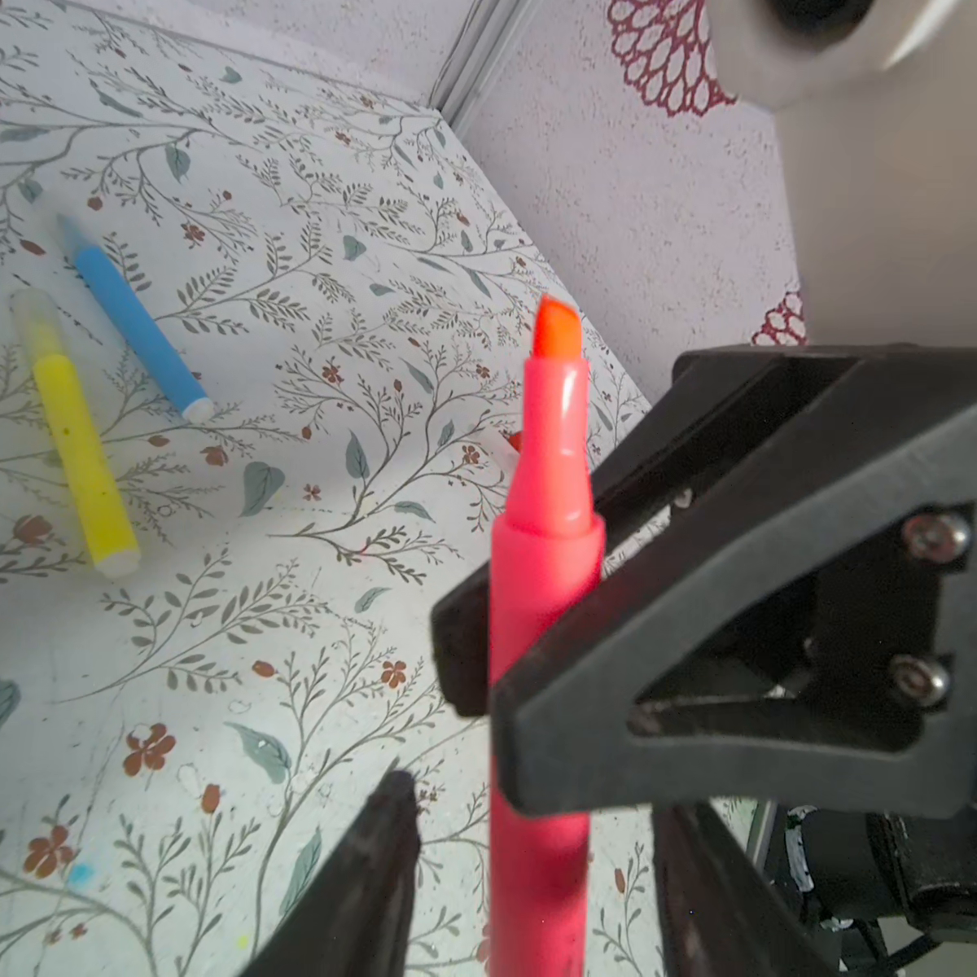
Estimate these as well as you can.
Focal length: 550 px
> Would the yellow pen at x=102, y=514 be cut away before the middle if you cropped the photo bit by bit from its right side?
no
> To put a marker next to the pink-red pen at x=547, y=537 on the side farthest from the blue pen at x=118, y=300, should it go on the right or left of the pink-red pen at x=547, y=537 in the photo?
right
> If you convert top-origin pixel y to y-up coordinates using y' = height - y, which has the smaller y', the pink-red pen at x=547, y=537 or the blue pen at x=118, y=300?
the pink-red pen
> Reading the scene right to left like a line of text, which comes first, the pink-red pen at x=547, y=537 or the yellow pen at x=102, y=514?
the pink-red pen
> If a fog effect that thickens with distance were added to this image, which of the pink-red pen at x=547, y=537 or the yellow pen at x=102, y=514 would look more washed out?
the yellow pen
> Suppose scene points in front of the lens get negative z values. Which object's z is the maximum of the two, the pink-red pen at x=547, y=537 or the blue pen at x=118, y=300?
the pink-red pen
